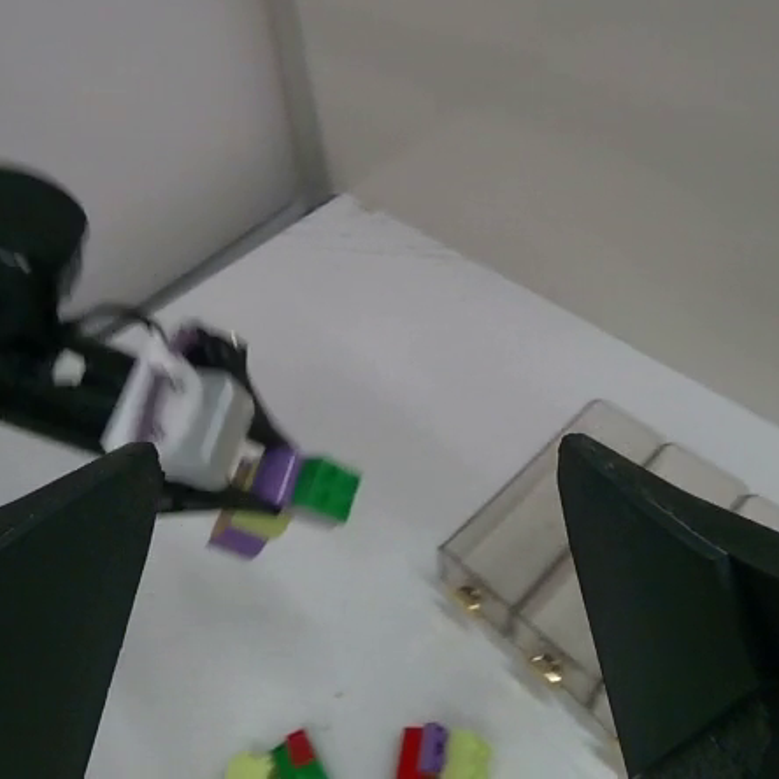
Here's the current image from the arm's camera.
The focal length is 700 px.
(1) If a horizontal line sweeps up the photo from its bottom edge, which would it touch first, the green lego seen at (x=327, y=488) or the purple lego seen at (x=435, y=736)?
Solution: the purple lego
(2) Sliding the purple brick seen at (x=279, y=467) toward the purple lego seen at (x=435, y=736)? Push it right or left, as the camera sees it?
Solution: right
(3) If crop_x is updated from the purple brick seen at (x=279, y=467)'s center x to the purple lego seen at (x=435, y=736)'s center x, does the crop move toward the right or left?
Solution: right
